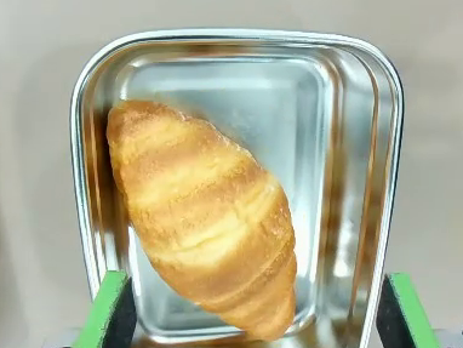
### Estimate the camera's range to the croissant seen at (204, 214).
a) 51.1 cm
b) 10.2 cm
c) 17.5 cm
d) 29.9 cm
c) 17.5 cm

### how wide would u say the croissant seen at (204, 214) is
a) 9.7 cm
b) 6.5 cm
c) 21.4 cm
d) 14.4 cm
b) 6.5 cm

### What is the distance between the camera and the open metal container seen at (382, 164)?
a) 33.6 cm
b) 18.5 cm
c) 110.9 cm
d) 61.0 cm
b) 18.5 cm

